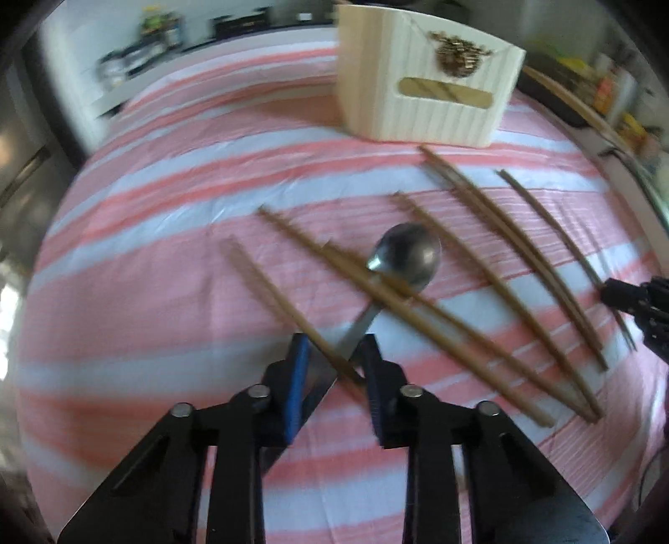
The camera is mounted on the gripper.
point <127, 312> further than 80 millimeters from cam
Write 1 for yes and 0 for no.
1
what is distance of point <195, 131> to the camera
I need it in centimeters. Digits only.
22.8
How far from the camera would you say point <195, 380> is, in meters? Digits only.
0.115
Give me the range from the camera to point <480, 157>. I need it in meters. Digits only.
0.203
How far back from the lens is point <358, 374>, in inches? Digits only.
4.7
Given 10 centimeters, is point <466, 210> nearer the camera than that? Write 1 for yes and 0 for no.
0
